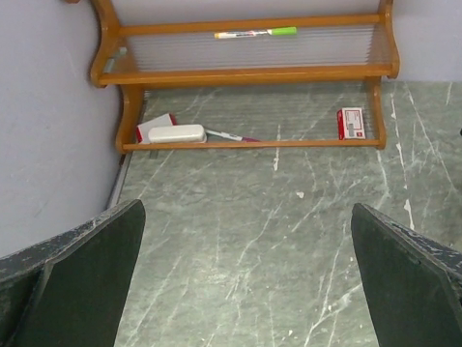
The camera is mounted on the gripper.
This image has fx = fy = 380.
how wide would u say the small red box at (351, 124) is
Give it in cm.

4.7 cm or so.

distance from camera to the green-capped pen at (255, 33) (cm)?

That's 65.8 cm.

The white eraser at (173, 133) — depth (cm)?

Roughly 70.3 cm from the viewpoint.

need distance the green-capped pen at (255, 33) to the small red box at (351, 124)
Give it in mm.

About 238 mm.

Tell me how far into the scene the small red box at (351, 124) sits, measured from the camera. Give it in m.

Approximately 0.697 m.

